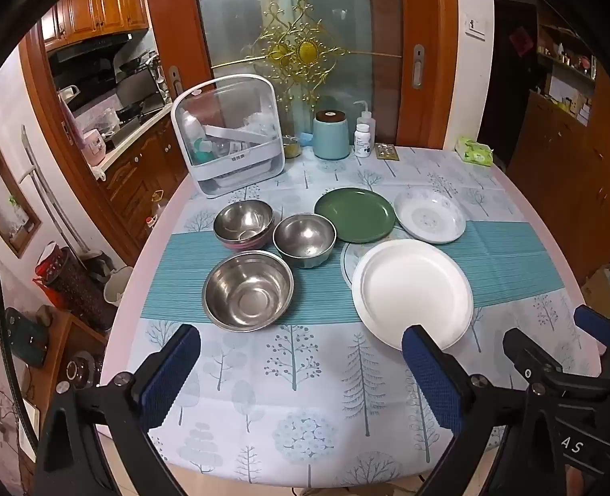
Work out how far the teal canister @ column 331, row 134 is from the camera's viewpoint. In m, please. No need to be exact.
Answer:
0.64 meters.
Work out how far the patterned deep plate @ column 431, row 221 is from the camera's viewpoint. In m, please. No need to be exact.
Answer:
0.51 meters.
Work out how far the large white plate @ column 413, row 291 is from the camera's viewpoint. In m, please. No need to be exact.
Answer:
0.40 meters.
Work out how far the wide steel bowl @ column 248, row 291 is from the camera's viewpoint. In m, please. No need to be exact.
Answer:
0.42 meters.
Work out how far the green wipes pack @ column 475, row 151 is from the camera's viewpoint. In m, please. No need to be exact.
Answer:
0.68 meters.
Work out how far pixel column 426, row 339 is from the camera's viewpoint. In m, please. No need to be exact.
Answer:
0.09 meters.
What distance separates the smaller steel bowl @ column 304, row 239 from the green plate @ column 354, row 215? In m, please. No need to be exact.
Answer:
0.14 meters.
